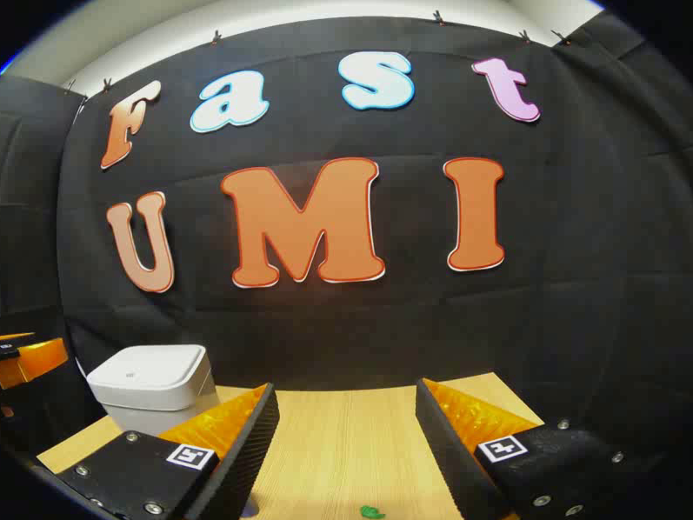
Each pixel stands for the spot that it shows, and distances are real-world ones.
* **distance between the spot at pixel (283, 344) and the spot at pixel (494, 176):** 77.9cm
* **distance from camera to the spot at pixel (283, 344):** 74.8cm
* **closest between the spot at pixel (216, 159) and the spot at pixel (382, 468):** the spot at pixel (382, 468)
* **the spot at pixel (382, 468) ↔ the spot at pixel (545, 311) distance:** 69.3cm
